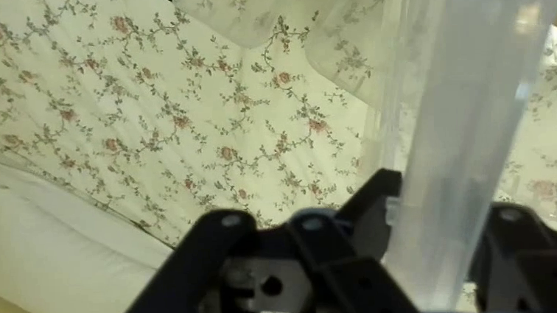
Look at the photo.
which is deeper point (179, 31) or point (101, 311)
Answer:
Point (101, 311) is the more distant one.
From where this photo was taken, how far away is point (538, 174)?
Answer:
I'd say 2.9 ft.
Which has the larger distance to the camera, point (158, 199) or point (98, 9)?
Answer:
Point (158, 199), I'd say.
Is point (44, 291) less than 8 ft away from where the picture was taken? Return a boolean.
Answer:
true
how far apart point (44, 291) and point (40, 235)
Answer:
Somewhere around 0.5 ft.
Is point (40, 235) less than 2 ft away from where the picture was taken? Return a boolean.
Answer:
false
